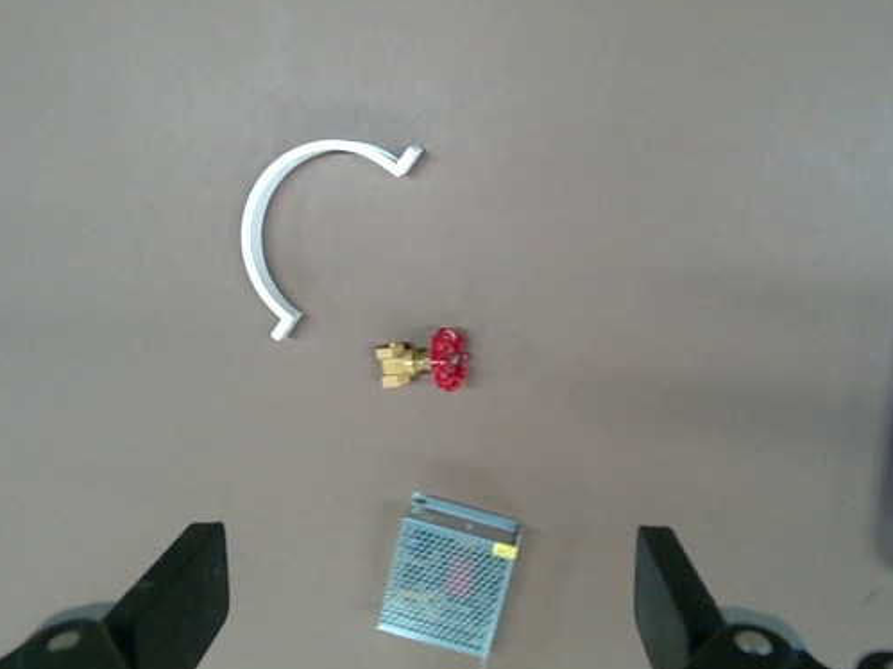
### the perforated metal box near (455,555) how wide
10.0cm

